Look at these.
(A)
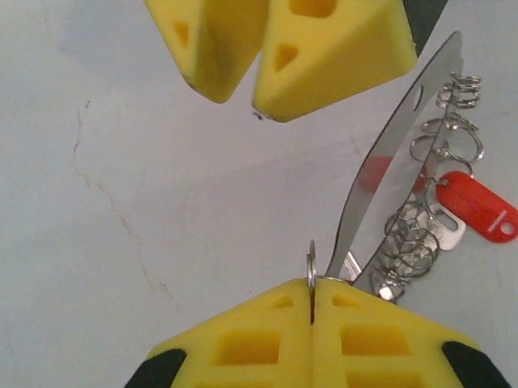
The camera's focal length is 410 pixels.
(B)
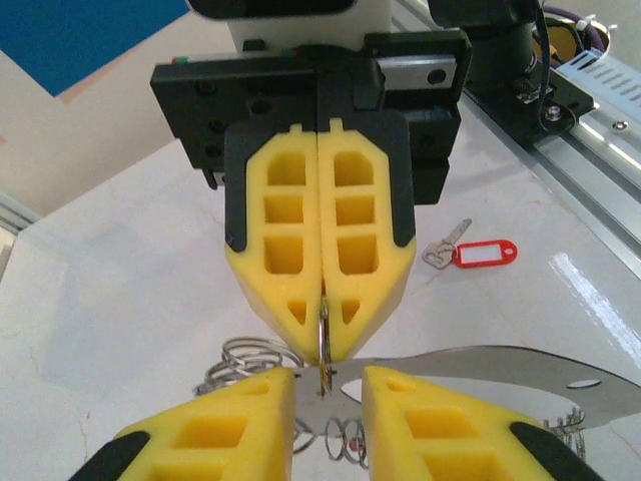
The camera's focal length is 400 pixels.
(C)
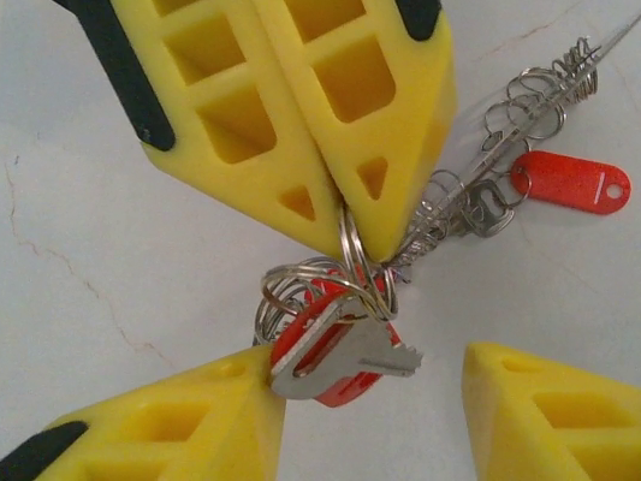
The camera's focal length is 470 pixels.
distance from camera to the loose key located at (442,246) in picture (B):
33 cm
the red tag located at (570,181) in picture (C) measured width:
2 cm
